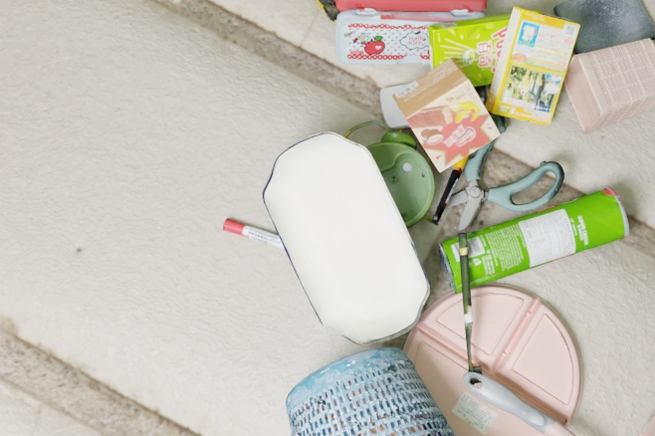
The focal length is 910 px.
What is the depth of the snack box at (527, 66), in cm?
118.6
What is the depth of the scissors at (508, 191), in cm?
117.9
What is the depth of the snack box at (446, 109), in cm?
115.5
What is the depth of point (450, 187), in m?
1.157
